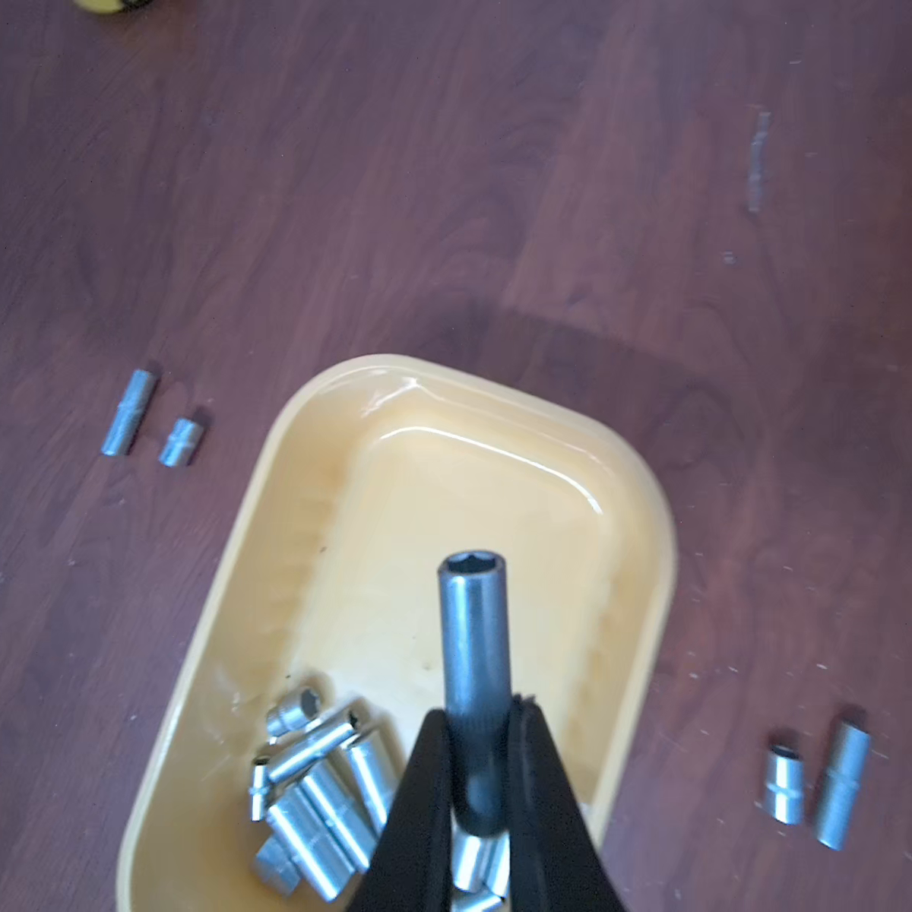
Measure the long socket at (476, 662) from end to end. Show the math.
Physical span ≈ 4.6 cm
Edges: (471, 551), (485, 836)
Apparent span = √((485 − 471)² + (836 − 551)²) = 285 px
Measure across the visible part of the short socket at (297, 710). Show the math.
Physical span ≈ 2.9 cm
Edges: (267, 731), (319, 696)
Apparent span = √((319 − 267)² + (731 − 696)²) = 63 px
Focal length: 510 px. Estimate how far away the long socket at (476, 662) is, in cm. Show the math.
Distance from the camera = focal length × physical span / apparent span = 510 × 4.6 / 285 = 8.2 cm
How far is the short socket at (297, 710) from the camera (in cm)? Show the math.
Distance from the camera = focal length × physical span / apparent span = 510 × 2.9 / 63 = 23.5 cm
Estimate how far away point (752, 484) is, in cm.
24.4
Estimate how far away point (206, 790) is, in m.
0.227
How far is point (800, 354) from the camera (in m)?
0.249
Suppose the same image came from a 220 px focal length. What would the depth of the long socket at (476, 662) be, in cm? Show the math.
Distance from the camera = focal length × physical span / apparent span = 220 × 4.6 / 285 = 3.6 cm
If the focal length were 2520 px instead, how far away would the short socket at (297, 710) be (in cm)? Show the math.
Distance from the camera = focal length × physical span / apparent span = 2520 × 2.9 / 63 = 116.0 cm
